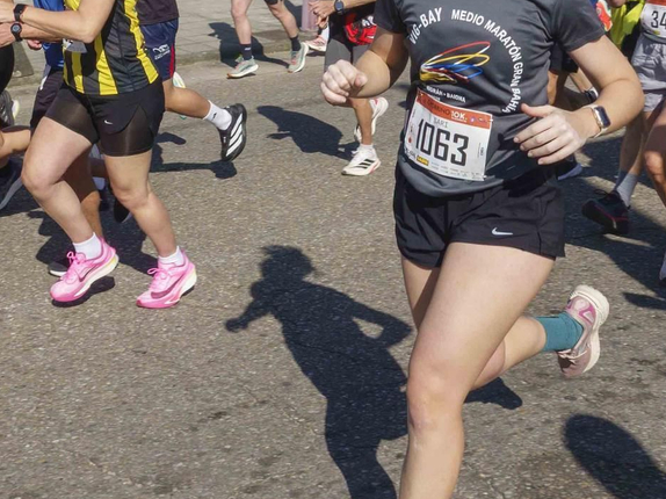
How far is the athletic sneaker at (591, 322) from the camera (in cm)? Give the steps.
Edges: (593, 287), (572, 378)
Actual size across the line of sight: about 21.3 cm
Size in the image = sqrt((593 - 572)^2 + (378 - 287)^2) = 93 px
Focal length: about 1240 px
Distance = focal length * actual size / size in the image = 1240 * 21.3 / 93 = 284.0 cm
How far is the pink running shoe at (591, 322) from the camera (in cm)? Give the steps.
Edges: (592, 287), (573, 377)
Actual size across the line of sight: about 21.2 cm
Size in the image = sqrt((592 - 573)^2 + (377 - 287)^2) = 92 px
Distance = focal length * actual size / size in the image = 1240 * 21.2 / 92 = 285.7 cm
